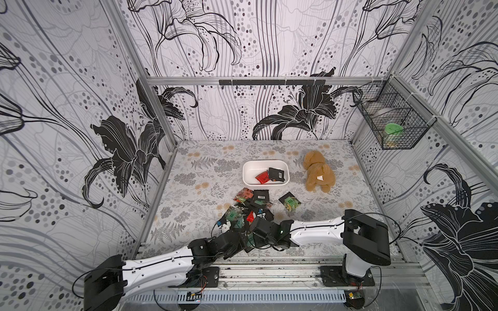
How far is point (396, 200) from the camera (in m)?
0.906
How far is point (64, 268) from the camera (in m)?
0.567
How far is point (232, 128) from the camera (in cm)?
120.3
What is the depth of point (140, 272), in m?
0.478
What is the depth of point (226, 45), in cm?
83.1
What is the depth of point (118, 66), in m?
0.769
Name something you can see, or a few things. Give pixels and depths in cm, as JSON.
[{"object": "brown teddy bear", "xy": [318, 173], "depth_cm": 91.9}, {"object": "red black tea bag", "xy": [245, 194], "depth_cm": 96.8}, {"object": "white storage box", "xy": [250, 169], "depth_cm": 107.3}, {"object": "green tea bag", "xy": [234, 214], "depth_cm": 91.7}, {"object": "black barcode tea bag", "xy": [261, 197], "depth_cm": 95.1}, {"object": "green lid cup", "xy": [392, 134], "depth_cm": 72.9}]
